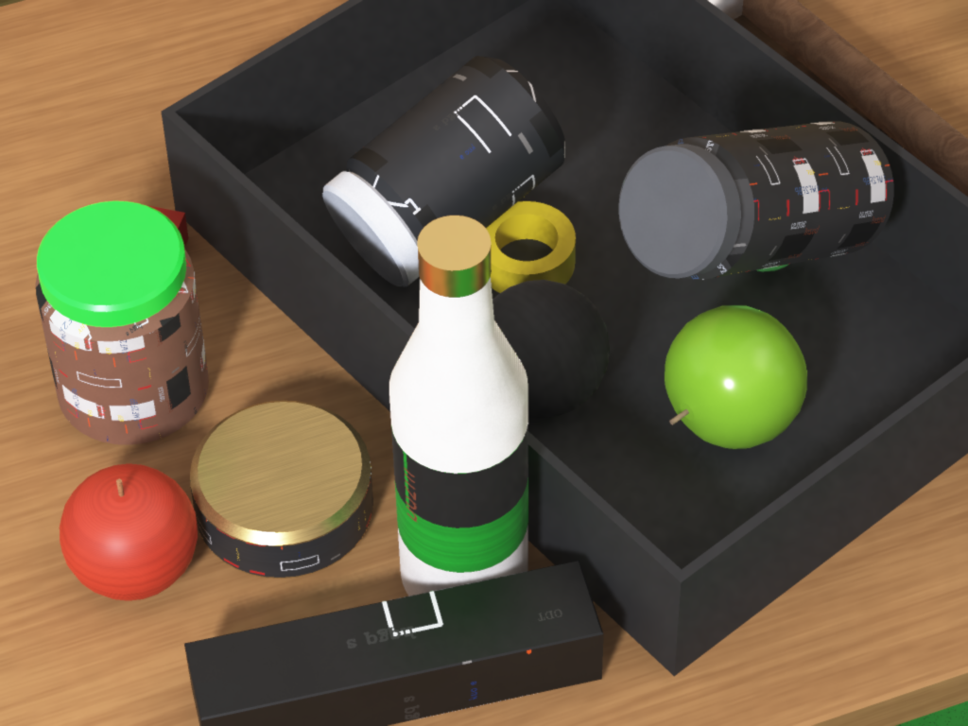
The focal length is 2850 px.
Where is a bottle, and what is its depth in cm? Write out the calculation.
Location: (458, 423)
Endpoints: (390, 407), (527, 400)
Span in pixels = √((527 − 390)² + (407 − 400)²) = 137 px
Actual span ≈ 5.9 cm
Distance from the camera = focal length × actual span / span in pixels = 2850 × 5.9 / 137 = 122.7 cm
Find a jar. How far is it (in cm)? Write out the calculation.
Location: (121, 322)
Endpoints: (103, 203), (137, 443)
Span in pixels = √((137 − 103)² + (443 − 203)²) = 242 px
Actual span ≈ 11.9 cm
Distance from the camera = focal length × actual span / span in pixels = 2850 × 11.9 / 242 = 140.1 cm
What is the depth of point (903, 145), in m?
1.493
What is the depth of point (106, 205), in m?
1.345
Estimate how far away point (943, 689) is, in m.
1.305
